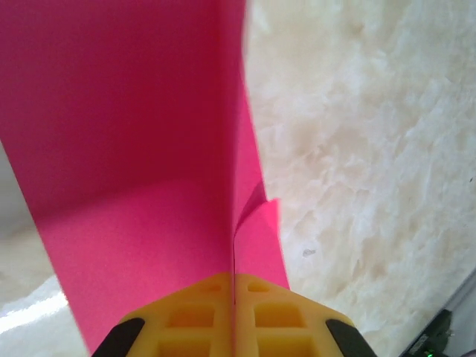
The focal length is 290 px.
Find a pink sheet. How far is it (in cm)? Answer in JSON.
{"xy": [128, 135], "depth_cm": 11.7}
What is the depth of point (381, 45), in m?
0.209
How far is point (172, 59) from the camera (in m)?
0.121
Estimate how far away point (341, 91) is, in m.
0.192
